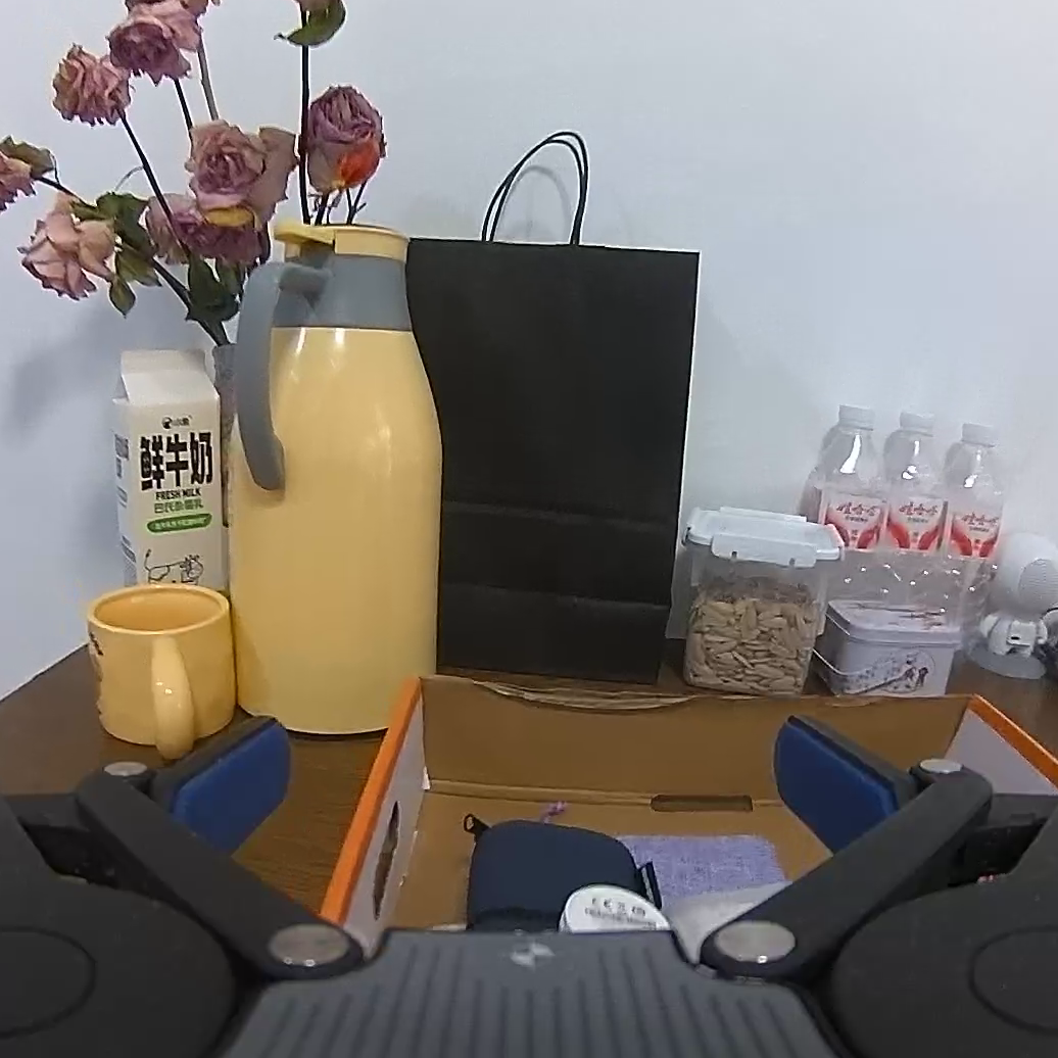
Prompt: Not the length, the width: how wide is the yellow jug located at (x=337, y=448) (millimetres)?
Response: 130 millimetres

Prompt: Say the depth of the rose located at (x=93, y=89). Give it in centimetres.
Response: 42.7 centimetres

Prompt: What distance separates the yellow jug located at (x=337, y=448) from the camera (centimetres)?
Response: 42.4 centimetres

